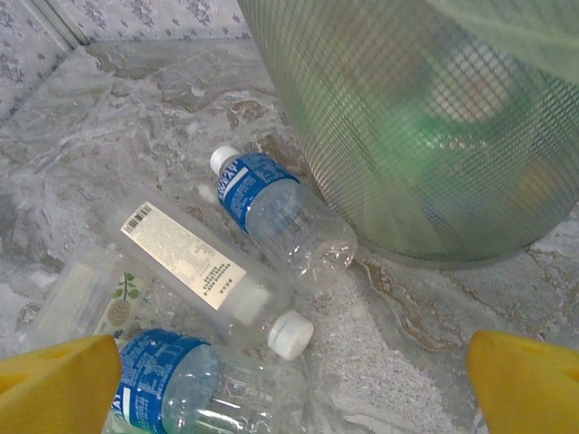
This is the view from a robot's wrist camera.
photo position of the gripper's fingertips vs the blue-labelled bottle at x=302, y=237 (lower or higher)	lower
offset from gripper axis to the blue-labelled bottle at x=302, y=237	0.8 cm right, then 4.9 cm down
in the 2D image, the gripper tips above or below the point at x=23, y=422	above
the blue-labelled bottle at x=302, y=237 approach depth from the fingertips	15.4 cm
